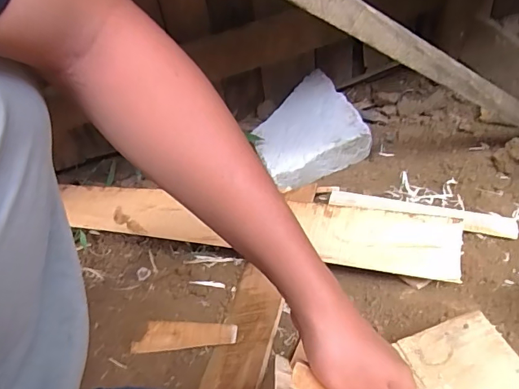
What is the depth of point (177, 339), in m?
0.604
